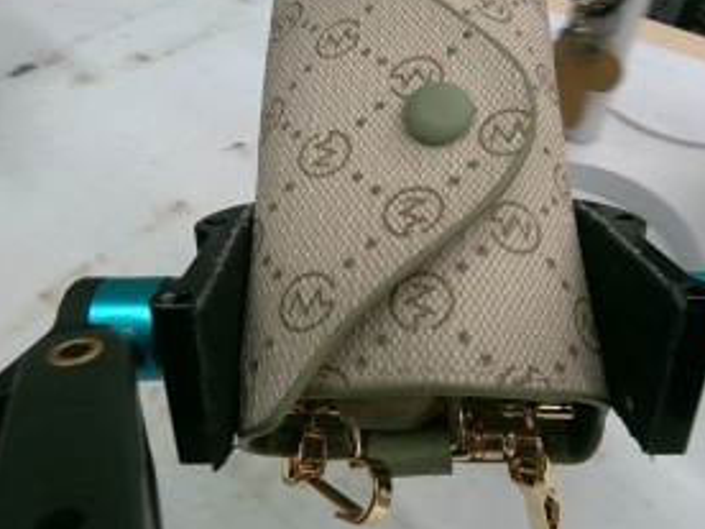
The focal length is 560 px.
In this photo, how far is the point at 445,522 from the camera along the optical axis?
17.0 cm

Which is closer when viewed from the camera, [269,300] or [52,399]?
[52,399]

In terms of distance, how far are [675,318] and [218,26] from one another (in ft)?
1.26

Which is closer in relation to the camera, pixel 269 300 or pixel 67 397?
pixel 67 397

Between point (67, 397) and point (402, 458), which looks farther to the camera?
point (402, 458)

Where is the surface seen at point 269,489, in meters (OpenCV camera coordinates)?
(-0.027, 0.072, 0.178)

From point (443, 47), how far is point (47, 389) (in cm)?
8.1

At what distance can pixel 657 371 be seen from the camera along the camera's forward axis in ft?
0.25

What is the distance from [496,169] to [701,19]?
73.90 inches

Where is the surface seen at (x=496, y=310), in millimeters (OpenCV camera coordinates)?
(22, 7, 83)

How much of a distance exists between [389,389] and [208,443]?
0.03 metres

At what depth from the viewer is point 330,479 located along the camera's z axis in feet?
0.59

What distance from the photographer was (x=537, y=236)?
0.09 m

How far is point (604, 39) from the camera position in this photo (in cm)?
22.8

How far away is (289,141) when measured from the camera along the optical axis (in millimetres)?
98

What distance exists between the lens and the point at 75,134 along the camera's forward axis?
309 mm

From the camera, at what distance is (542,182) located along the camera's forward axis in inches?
3.63

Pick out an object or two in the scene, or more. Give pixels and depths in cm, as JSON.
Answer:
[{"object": "beige key pouch", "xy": [412, 185], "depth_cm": 8.9}]
